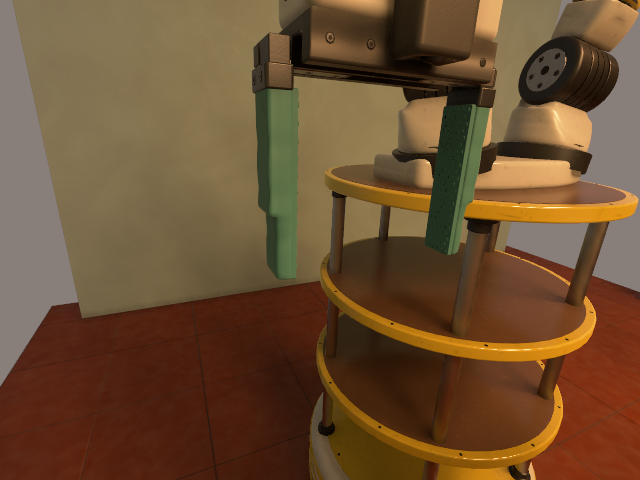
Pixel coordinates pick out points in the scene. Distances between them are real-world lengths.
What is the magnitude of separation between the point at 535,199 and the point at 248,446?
1.085m

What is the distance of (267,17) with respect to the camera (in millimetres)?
1651

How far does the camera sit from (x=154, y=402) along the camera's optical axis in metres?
1.216

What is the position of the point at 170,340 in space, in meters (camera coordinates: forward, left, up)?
(1.572, 0.721, -0.485)

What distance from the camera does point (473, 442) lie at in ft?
1.985

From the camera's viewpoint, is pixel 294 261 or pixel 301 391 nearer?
pixel 294 261

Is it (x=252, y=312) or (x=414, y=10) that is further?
(x=252, y=312)

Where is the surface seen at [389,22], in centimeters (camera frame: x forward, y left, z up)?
(14.9, -3.2, 9.9)

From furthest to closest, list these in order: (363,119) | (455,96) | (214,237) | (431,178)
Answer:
(363,119)
(214,237)
(431,178)
(455,96)

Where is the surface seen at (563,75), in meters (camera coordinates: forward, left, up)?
(0.582, -0.435, 0.294)

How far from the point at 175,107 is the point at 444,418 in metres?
1.693

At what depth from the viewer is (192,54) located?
1569 millimetres

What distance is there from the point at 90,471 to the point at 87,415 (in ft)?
0.793

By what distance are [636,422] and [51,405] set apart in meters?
2.152

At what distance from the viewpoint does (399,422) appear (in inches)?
25.24

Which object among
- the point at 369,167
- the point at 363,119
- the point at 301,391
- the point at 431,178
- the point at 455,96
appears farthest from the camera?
the point at 363,119

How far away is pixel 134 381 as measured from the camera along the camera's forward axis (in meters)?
1.312

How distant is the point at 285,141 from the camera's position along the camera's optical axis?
0.157 m

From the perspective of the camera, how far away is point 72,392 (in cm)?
124.7

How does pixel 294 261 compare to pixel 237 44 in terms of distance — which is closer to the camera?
pixel 294 261

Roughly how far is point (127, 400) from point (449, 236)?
55.84 inches

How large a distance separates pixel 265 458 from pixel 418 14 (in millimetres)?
1202

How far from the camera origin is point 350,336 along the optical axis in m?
0.906
